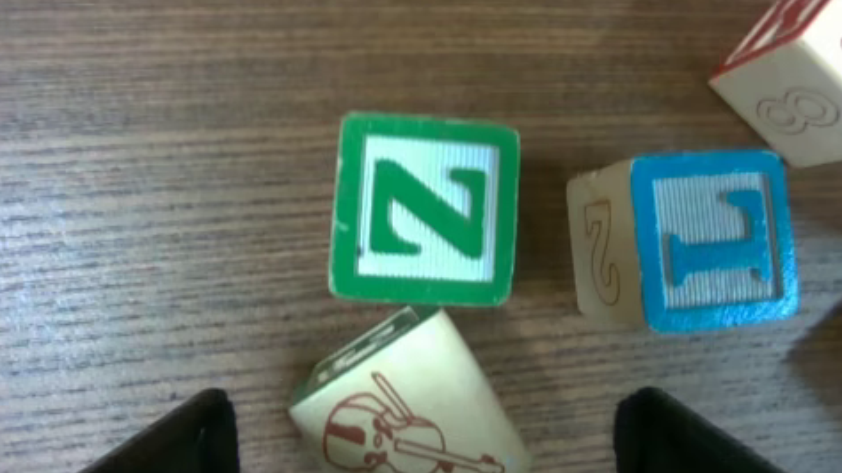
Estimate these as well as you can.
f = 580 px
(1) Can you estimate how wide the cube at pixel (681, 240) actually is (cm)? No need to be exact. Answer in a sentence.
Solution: Width-wise, the cube at pixel (681, 240) comes in at 4 cm.
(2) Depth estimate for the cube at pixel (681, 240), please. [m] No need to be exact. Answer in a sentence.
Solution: The camera sees the cube at pixel (681, 240) at a depth of 0.10 m.
